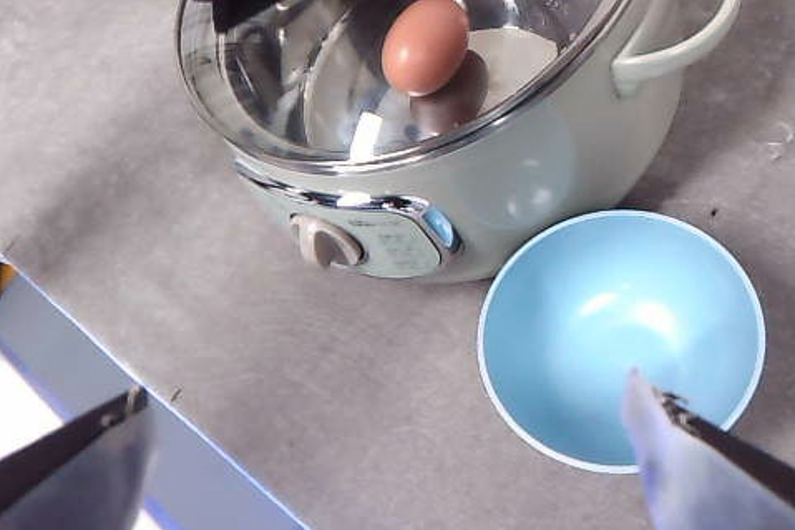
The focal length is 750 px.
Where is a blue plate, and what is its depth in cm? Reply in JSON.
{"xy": [609, 293], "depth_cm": 37.6}
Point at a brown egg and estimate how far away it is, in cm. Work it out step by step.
Position in the image: (425, 44)
Opposite edges: (390, 27), (460, 62)
Size in pixels = √((460 - 390)² + (62 - 27)²) = 78 px
Actual size ≈ 4.2 cm
Distance = focal length · actual size / size in pixels = 750 · 4.2 / 78 = 40.4 cm
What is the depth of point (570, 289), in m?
0.376
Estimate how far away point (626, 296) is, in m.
0.373
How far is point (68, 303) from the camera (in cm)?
52.2
